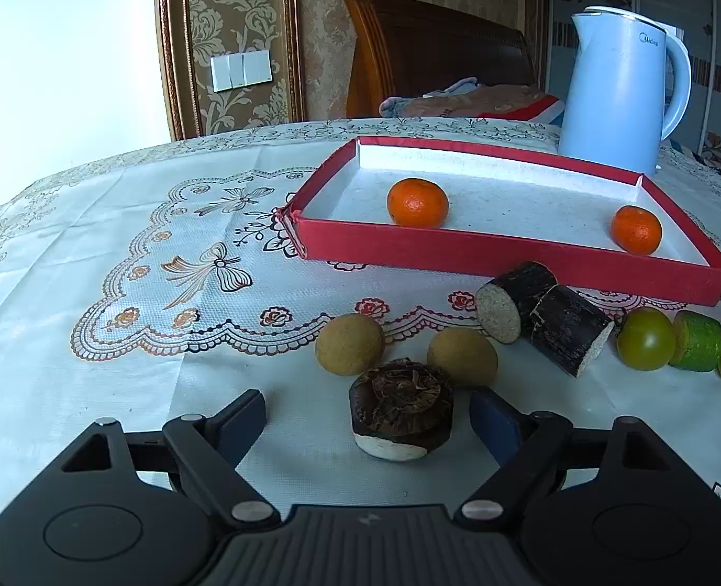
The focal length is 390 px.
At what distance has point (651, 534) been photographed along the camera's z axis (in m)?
0.042

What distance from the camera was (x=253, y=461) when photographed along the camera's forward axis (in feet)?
0.458

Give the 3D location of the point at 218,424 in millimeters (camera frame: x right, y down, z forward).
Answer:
(-41, 38, 104)

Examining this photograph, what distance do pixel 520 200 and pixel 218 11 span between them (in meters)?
0.851

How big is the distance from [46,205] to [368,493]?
558 mm

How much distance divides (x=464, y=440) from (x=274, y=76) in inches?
41.13

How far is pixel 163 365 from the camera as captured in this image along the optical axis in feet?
0.594

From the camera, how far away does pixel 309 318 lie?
0.693ft

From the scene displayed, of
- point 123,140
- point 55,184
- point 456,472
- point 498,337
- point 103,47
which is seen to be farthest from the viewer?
point 123,140

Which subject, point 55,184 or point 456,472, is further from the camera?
point 55,184

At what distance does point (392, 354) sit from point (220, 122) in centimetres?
88.9

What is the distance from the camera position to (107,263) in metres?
0.266

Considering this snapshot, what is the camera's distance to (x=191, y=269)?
0.833 ft

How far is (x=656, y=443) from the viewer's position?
0.070m

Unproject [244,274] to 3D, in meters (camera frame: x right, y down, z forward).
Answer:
(-0.075, -0.012, 0.246)

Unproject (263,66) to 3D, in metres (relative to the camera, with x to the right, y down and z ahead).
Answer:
(-0.255, -0.590, 0.877)

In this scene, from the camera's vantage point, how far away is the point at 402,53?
117.5 centimetres

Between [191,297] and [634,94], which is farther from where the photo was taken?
[634,94]

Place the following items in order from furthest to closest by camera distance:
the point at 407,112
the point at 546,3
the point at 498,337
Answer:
the point at 546,3 > the point at 407,112 > the point at 498,337

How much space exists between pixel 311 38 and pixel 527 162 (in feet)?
3.188

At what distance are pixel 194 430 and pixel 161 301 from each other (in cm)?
16.5

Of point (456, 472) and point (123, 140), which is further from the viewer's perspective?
point (123, 140)

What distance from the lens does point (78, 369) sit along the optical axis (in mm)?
176
